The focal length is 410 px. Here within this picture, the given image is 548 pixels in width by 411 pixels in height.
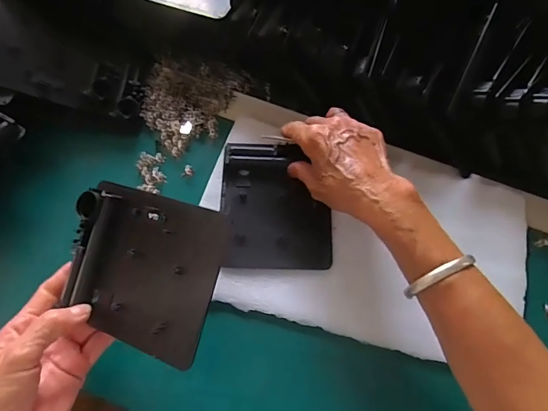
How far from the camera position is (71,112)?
0.432 metres

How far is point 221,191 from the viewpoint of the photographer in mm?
423

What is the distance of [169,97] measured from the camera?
0.466 meters

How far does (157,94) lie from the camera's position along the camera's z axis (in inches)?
18.35

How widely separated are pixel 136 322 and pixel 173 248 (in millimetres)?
61

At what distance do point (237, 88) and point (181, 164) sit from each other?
115mm

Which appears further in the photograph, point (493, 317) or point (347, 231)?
point (347, 231)

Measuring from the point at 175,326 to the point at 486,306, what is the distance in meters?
0.214

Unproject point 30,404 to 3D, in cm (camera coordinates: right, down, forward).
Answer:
(-16.3, 13.3, 27.5)

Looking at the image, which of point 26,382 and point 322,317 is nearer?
point 26,382

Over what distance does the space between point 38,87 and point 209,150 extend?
18.5cm

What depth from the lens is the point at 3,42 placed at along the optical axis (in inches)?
16.57

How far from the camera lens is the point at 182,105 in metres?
0.463

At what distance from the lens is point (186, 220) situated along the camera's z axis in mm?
301

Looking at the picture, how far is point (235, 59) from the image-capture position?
495mm

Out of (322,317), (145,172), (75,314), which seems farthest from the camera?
(145,172)

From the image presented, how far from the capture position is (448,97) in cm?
40.1

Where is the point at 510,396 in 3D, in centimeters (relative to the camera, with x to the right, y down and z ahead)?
(15.1, 12.2, 26.2)

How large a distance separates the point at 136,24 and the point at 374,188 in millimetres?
359

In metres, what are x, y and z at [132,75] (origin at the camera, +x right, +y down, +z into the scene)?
(-0.161, -0.148, 0.468)

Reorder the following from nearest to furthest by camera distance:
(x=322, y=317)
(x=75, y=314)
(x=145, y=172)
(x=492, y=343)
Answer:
(x=492, y=343), (x=75, y=314), (x=322, y=317), (x=145, y=172)

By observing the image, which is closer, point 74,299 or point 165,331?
point 165,331

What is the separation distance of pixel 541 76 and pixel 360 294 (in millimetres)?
273
